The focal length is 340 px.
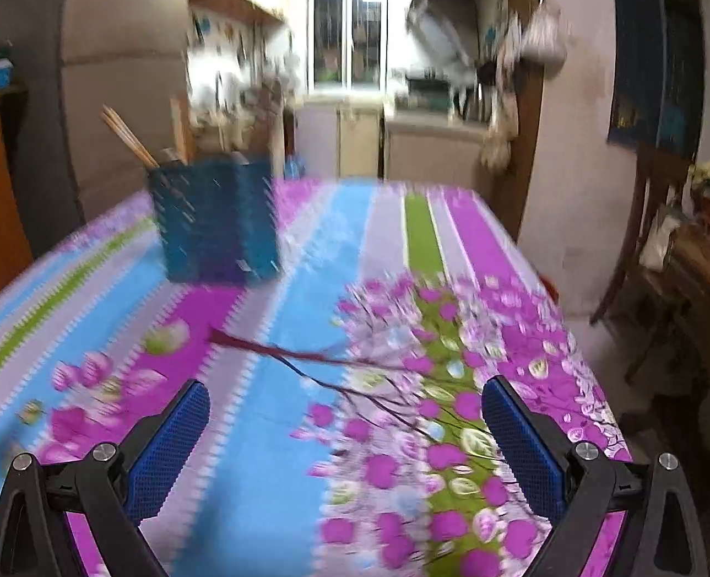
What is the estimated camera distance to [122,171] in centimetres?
77.6

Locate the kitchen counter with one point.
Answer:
(401, 125)

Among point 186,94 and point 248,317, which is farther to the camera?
point 186,94

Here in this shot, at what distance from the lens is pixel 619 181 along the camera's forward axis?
1.115 meters

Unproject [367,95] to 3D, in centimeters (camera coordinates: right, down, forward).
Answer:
(12.9, -184.7, 288.8)

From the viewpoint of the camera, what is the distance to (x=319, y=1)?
8.020 feet

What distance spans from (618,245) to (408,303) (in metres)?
1.569

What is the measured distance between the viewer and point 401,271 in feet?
1.238

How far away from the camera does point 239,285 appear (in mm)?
350

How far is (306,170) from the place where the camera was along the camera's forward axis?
2.935 m

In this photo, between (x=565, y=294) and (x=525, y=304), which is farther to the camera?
(x=565, y=294)

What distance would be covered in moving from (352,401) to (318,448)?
4.5 centimetres

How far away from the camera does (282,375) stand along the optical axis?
248mm

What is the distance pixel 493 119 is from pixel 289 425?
4.503ft

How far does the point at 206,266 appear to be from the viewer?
34.1 cm

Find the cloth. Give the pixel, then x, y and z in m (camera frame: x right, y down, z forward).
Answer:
(428, 401), at (0.053, 0.080, 0.229)

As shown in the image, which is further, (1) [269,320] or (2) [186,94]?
(2) [186,94]

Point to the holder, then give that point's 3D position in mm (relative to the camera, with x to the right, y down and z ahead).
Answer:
(216,219), at (-137, -68, 312)

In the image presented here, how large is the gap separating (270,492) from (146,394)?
12.8cm

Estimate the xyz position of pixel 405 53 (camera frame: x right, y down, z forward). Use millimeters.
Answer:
(505, -2239, 2654)
